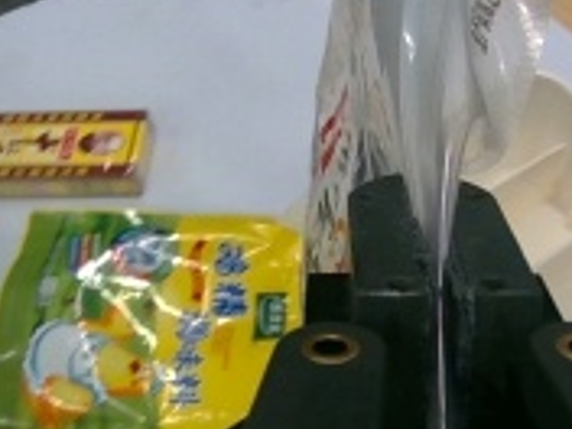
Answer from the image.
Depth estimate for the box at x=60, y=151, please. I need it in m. 0.495m
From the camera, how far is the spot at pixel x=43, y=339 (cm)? 41.2cm
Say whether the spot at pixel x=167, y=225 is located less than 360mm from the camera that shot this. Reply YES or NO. NO
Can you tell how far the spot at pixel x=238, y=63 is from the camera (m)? 0.553m
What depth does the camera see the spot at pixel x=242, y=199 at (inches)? 19.0in
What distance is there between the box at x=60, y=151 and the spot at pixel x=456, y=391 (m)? 0.454m
